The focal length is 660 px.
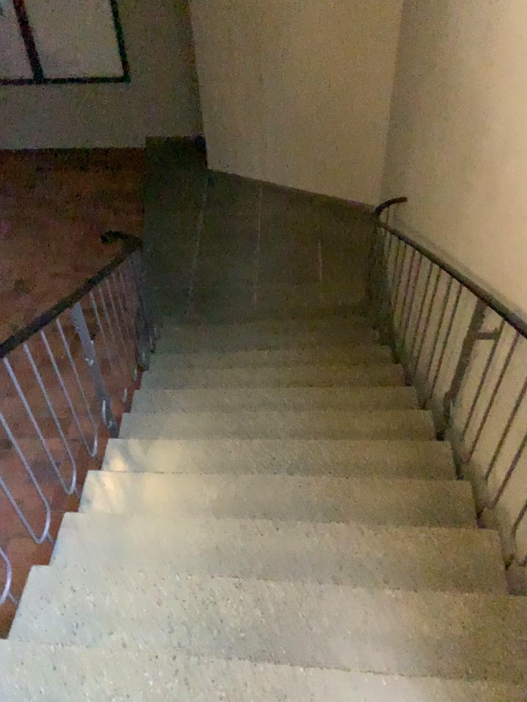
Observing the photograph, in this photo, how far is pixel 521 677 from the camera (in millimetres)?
1781

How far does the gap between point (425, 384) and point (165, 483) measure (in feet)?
4.99

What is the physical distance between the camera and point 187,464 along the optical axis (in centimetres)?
302

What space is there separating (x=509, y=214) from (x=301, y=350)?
6.82 ft

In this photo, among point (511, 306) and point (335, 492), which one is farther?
point (335, 492)

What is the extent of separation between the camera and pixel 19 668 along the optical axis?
1790 mm

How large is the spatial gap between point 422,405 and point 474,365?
867 mm

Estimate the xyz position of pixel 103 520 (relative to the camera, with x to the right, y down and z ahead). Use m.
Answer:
(-0.63, 0.67, 2.58)

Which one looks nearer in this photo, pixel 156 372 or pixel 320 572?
pixel 320 572

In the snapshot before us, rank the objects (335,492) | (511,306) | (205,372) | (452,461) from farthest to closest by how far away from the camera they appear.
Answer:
(205,372), (452,461), (335,492), (511,306)

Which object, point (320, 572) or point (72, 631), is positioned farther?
point (320, 572)

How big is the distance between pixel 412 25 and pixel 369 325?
2.08 meters

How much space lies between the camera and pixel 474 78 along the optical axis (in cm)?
305

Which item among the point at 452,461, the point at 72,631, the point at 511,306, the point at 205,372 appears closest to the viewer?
the point at 72,631

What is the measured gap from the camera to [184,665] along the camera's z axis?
5.89 feet

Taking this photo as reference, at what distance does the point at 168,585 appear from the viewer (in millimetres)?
2166

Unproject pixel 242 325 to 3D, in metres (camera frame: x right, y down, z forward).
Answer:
(-0.16, -0.19, 4.95)

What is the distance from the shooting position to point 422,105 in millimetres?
4241

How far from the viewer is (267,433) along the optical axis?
331 cm

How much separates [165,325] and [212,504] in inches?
97.7

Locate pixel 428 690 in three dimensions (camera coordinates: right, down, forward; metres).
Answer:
(0.44, 0.90, 1.73)

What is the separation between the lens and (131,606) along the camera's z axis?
2.06m

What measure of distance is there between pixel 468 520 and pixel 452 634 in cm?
67
